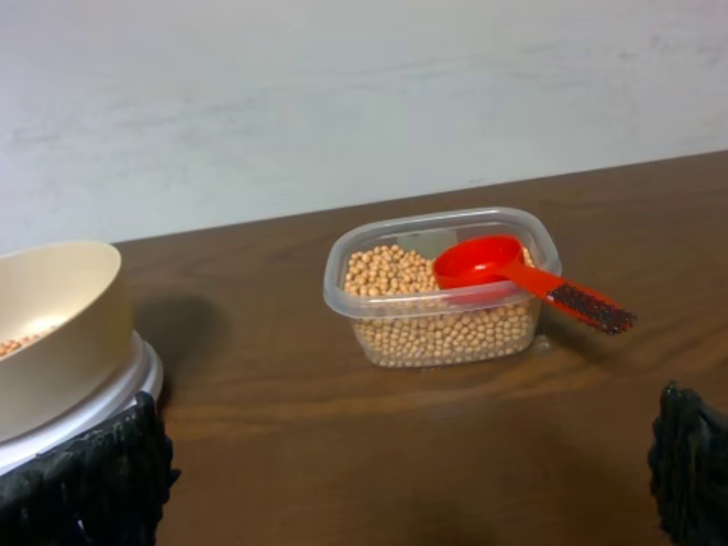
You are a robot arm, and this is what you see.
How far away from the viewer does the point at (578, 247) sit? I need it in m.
0.445 meters.
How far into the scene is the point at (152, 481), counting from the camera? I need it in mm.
94 millimeters.
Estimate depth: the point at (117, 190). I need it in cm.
61.2 centimeters.
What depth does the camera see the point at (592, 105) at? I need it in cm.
56.6 centimeters.
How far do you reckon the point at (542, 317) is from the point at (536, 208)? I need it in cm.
20.2 centimeters.
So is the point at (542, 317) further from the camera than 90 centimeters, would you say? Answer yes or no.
No.
